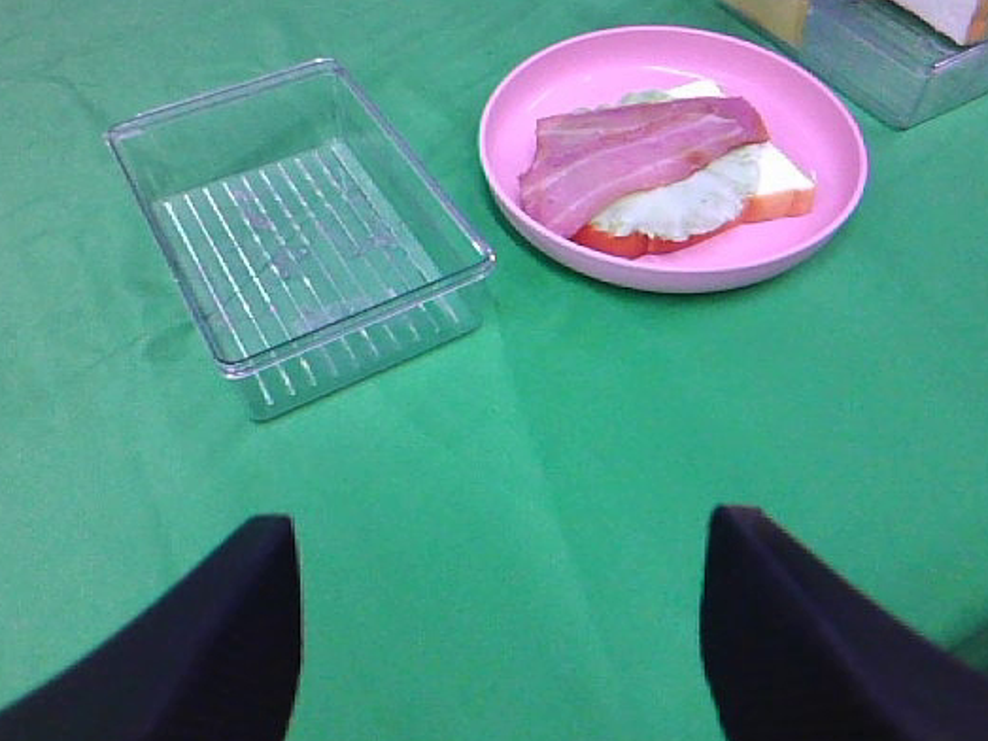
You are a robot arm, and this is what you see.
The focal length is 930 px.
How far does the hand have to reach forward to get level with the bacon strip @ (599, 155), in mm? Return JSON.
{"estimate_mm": 395}
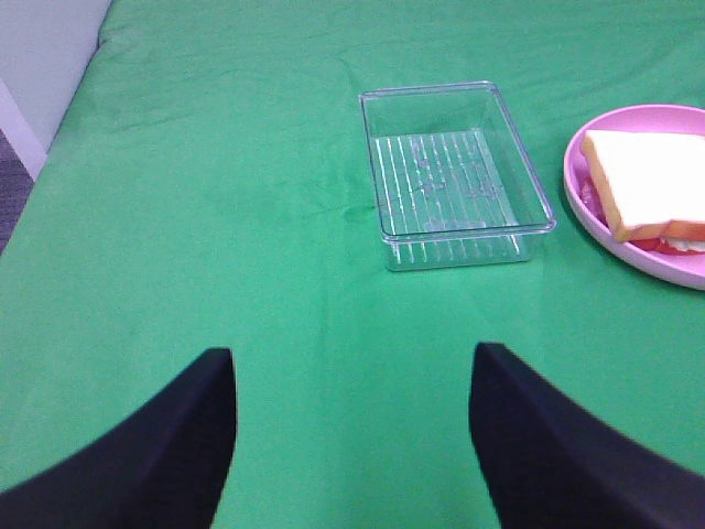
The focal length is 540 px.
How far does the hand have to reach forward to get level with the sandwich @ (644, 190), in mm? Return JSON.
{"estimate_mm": 313}
